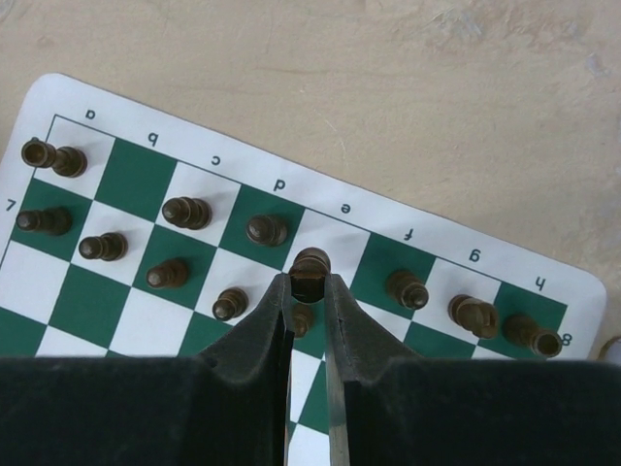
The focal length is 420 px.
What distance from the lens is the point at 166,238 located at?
0.229m

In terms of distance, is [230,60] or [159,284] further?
[230,60]

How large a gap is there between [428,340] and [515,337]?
1.71 inches

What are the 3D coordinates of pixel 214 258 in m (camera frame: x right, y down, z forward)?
(-0.052, 0.014, 0.228)

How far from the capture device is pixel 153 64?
0.760 ft

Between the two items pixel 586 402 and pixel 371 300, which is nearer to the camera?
pixel 586 402

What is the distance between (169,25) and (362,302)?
184 millimetres

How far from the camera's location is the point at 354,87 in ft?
0.745

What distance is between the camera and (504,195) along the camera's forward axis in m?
0.224

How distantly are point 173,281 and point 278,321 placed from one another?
0.135m

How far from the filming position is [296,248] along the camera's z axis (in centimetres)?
22.7

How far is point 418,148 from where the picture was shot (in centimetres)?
22.5

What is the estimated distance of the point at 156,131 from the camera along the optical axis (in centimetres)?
23.0

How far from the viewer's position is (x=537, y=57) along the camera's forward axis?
0.224 metres

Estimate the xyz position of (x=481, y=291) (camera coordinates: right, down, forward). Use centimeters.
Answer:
(9.1, 3.1, 22.2)

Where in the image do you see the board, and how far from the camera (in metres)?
(135, 178), 0.230 metres

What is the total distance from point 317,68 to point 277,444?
0.197 metres

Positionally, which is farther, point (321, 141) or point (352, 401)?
point (321, 141)
